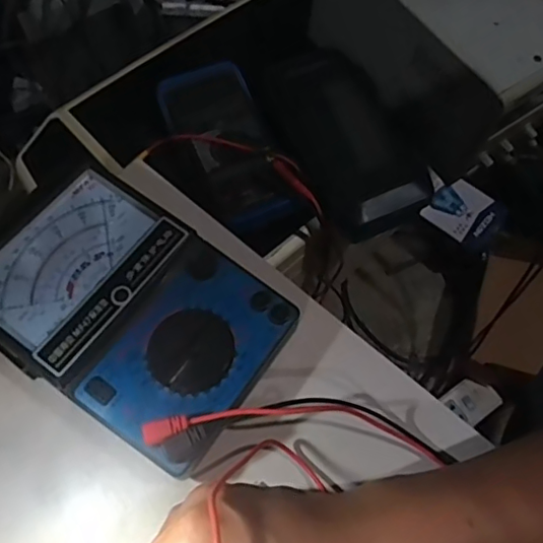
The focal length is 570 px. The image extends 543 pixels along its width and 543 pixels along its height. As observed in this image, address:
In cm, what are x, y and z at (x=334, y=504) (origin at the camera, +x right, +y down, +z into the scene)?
(2.7, 10.0, 25.4)

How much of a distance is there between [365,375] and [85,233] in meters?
0.187

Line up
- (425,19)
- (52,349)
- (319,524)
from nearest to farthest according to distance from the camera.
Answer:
(319,524) < (52,349) < (425,19)

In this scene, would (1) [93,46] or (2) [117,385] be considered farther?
(1) [93,46]

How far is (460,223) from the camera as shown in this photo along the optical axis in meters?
0.819

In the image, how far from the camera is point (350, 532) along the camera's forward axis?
23.6cm

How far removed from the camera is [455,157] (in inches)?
22.27

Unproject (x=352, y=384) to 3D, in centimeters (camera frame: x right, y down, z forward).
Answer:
(4.9, 6.7, 34.7)

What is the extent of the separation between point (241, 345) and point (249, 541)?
0.110m

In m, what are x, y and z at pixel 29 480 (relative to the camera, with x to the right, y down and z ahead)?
(-0.132, 0.113, 0.327)

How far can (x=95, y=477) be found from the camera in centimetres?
32.8

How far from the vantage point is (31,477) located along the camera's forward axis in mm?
328

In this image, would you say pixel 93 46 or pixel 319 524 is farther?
pixel 93 46

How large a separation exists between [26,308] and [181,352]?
89 millimetres

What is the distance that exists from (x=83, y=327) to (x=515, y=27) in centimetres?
44.8

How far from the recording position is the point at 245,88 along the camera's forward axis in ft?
1.993

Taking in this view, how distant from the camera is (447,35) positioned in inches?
19.30

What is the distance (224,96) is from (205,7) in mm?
481

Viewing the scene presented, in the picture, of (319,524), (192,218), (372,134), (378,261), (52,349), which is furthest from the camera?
(378,261)

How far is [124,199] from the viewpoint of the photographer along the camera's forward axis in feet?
1.151

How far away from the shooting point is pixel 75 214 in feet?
1.134

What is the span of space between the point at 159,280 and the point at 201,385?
0.205 ft
